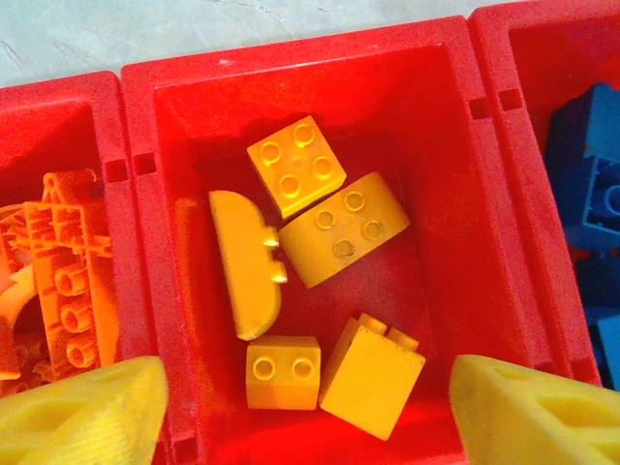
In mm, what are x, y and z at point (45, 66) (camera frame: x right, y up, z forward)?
(-141, 91, 205)

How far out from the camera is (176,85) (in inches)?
4.90

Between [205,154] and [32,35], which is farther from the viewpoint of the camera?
[32,35]

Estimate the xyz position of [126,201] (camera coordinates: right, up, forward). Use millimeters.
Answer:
(-56, 10, 119)

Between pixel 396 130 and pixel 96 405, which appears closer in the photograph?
pixel 96 405

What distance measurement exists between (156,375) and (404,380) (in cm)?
10.9

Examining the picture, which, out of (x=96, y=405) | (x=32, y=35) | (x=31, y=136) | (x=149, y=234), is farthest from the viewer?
(x=32, y=35)

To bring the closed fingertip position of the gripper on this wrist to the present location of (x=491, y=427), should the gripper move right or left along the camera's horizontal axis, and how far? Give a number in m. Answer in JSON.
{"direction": "right", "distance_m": 0.037}

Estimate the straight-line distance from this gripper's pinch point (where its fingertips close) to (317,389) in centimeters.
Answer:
7.3

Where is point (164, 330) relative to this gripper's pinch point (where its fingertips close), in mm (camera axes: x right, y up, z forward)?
(-43, 6, 22)

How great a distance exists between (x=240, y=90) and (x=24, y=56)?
0.507 feet

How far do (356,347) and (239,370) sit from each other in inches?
2.09

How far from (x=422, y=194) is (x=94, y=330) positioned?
153mm

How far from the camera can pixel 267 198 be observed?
0.619ft

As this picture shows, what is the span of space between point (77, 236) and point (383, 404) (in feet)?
0.459

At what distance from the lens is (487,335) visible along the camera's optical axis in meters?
0.140

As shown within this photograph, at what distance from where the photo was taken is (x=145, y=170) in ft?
0.405

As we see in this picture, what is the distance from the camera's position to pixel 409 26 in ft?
0.424

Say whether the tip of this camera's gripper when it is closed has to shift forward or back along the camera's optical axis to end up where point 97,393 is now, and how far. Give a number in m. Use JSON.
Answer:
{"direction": "back", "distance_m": 0.022}

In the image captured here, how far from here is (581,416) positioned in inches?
2.74

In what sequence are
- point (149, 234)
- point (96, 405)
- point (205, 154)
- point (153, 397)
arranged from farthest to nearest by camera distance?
point (205, 154) → point (149, 234) → point (153, 397) → point (96, 405)

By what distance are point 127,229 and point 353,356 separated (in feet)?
0.332

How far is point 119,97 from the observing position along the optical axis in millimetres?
124

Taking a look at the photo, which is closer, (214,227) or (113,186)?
(113,186)

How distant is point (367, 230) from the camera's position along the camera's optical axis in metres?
0.176

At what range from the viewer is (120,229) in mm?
119

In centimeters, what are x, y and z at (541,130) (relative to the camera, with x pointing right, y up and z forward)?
(12.8, 5.6, 20.4)
